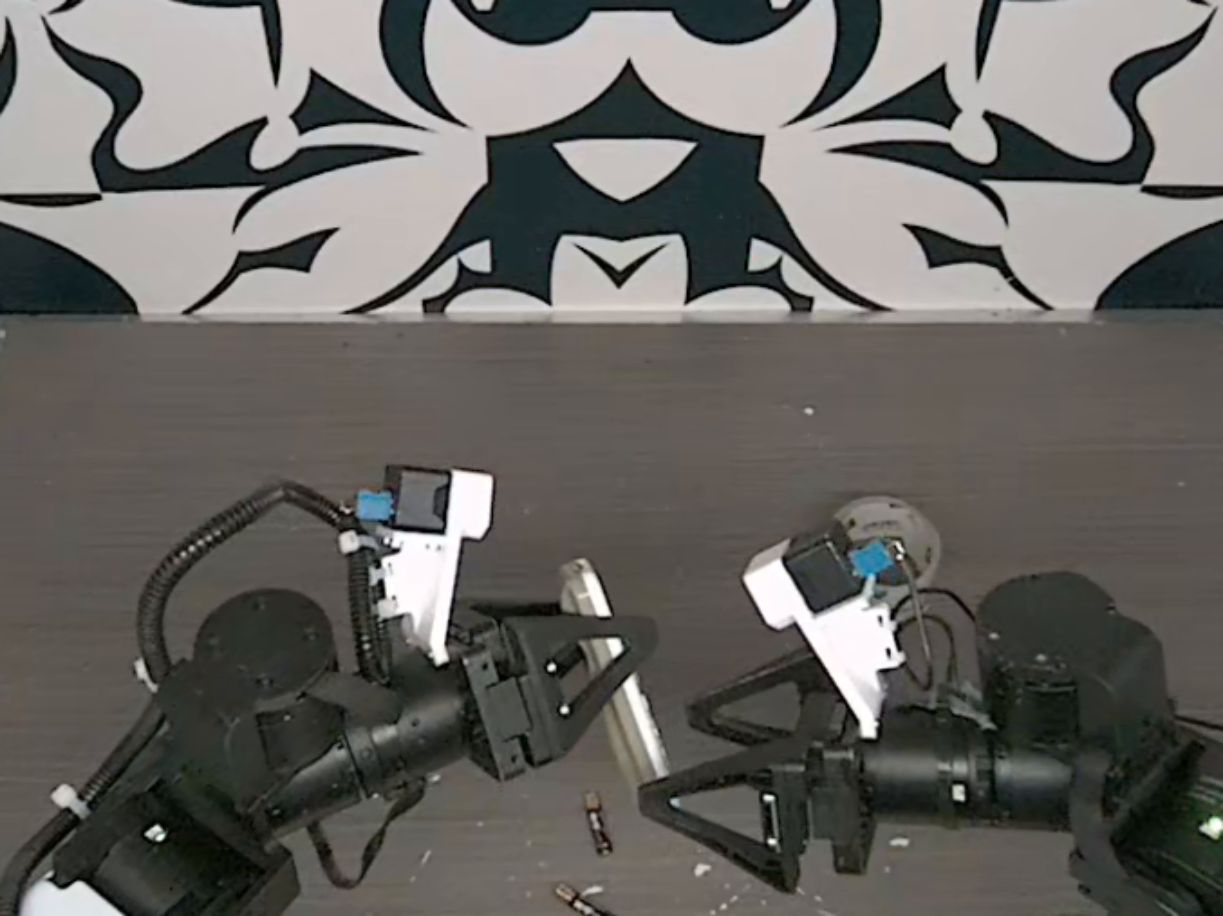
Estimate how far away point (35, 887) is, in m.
0.546
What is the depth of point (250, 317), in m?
1.252
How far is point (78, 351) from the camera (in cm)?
122.5
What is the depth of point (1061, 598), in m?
0.558
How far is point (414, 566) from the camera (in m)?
0.636
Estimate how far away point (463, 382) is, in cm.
126.5
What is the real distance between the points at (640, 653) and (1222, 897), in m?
0.265
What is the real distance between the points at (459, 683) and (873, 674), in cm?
19.0
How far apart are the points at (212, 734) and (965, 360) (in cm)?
87.6
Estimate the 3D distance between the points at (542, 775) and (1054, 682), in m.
0.467
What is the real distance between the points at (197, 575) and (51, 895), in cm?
15.0
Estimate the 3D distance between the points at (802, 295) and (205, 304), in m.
0.551
